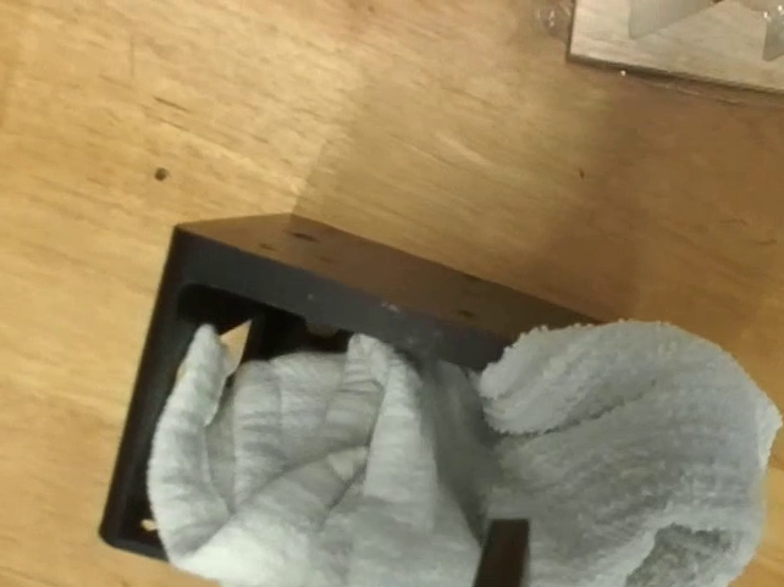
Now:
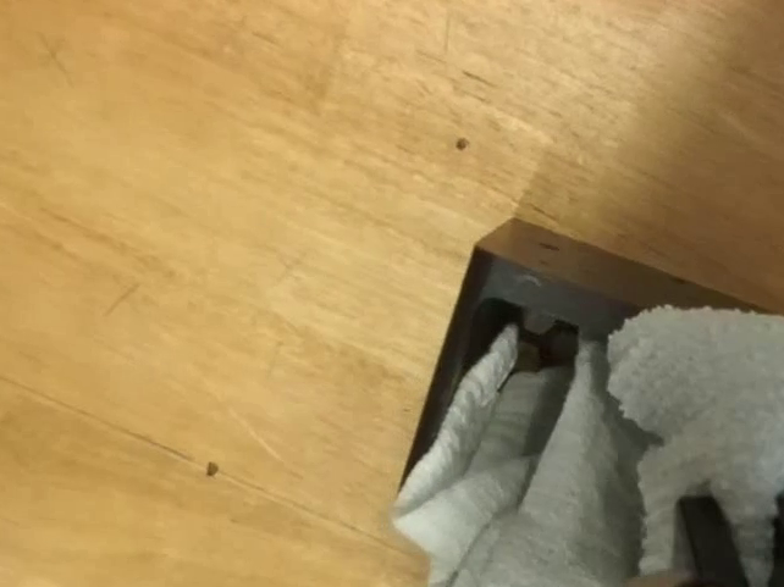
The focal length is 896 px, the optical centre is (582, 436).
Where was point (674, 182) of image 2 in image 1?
[398, 207]
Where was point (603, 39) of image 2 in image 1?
[305, 61]
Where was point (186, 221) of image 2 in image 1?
out of view
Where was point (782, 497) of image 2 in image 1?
moved
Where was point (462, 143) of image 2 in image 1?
[161, 173]
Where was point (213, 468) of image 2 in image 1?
out of view
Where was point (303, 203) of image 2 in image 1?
out of view
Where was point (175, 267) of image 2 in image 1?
out of view
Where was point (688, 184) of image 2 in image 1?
[412, 210]
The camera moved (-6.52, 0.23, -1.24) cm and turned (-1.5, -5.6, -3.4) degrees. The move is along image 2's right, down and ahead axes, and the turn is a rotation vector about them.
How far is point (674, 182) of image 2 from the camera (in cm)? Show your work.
Same point in image 1: (398, 207)
Lens distortion: small
Without the rotation = (398, 207) rotated by (1.5, 5.6, 3.4) degrees = (501, 177)
Shift in x = 501 − 674 = -173 px
Pixels from centre = 501 − 582 = -81 px
Depth = (focal length × move right − pixels from centre × move ahead) ÷ shift = (896 × (-6.52) − (-81) × (-1.24)) ÷ (-173) = (-5841.92 − 100.44) ÷ (-173) = -5942.36 ÷ (-173) = 34.3 cm
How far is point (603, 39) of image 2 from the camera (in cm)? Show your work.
Same point in image 1: (305, 61)
Lens distortion: small
Without the rotation = (305, 61) rotated by (1.5, 5.6, 3.4) degrees = (419, 29)
Shift in x = 419 − 603 = -184 px
Pixels from centre = 419 − 582 = -163 px
Depth = (focal length × move right − pixels from centre × move ahead) ÷ shift = (896 × (-6.52) − (-163) × (-1.24)) ÷ (-184) = (-5841.92 − 202.12) ÷ (-184) = -6044.04 ÷ (-184) = 32.8 cm
